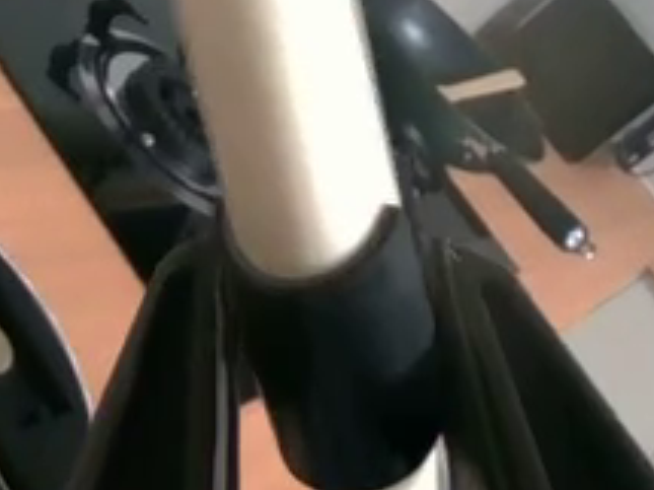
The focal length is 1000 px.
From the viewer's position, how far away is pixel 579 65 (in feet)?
5.945

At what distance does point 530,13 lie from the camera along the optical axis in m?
1.865

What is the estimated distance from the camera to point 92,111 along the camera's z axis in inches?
29.68

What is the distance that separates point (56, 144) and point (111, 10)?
164 mm

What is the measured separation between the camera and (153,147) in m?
0.786

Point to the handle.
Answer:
[250,68]

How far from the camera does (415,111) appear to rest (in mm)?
999

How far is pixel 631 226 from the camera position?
1872 millimetres

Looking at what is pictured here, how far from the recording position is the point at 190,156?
80.6 centimetres

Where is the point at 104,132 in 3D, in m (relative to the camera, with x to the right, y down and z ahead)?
(-0.171, -0.086, 0.751)

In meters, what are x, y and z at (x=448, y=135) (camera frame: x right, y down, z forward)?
(0.117, -0.107, 0.993)

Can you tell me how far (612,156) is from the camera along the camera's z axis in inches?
77.15
